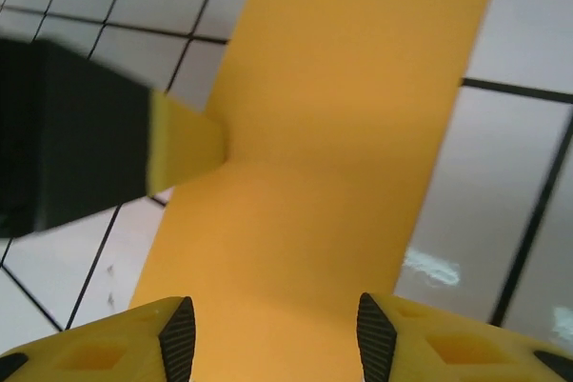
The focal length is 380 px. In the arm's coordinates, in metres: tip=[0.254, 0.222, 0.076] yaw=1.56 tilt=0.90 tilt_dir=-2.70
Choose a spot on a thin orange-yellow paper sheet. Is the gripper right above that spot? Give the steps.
Thin orange-yellow paper sheet: pixel (347, 52)
Where the gripper would land: (355, 308)
Offset right in the picture ≈ 0.010 m (measured parallel to the ground, though from here the point appears left of the landing spot)
Offset up in the picture ≈ 0.103 m
Picture right, in the arm's axes = (cos(yaw), sin(yaw)) = (cos(1.56), sin(1.56)) = (0.011, 1.000)
Picture up, in the arm's axes = (-sin(yaw), cos(yaw)) = (-1.000, 0.011)
Move = offset right × picture right + offset up × picture up = 0.010 × (0.011, 1.000) + 0.103 × (-1.000, 0.011) = (-0.103, 0.011) m
Target = tip + move = (0.254, 0.222) + (-0.103, 0.011) = (0.151, 0.233) m
Length of the move = √((-0.103)² + 0.011²) = 0.104 m
Lined up (within 0.02 m)? 0.104 ≥ 0.02, so no
